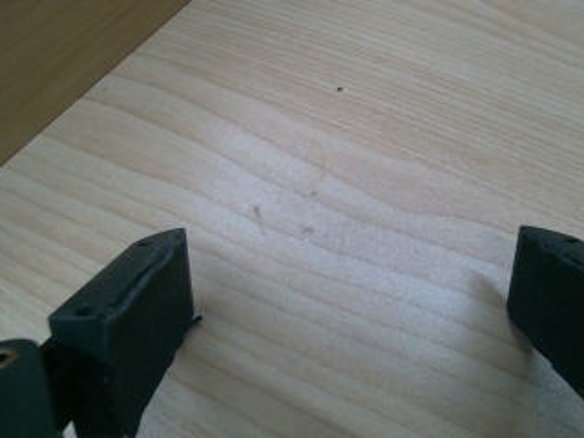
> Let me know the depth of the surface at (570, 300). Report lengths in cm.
6.9 centimeters
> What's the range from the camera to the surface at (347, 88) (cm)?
13.8 centimeters
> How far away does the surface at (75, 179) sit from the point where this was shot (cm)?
12.5 centimeters
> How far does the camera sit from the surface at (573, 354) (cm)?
6.8 centimeters
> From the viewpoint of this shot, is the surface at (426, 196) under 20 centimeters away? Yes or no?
Yes
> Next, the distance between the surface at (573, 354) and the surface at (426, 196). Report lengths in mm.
58 millimeters
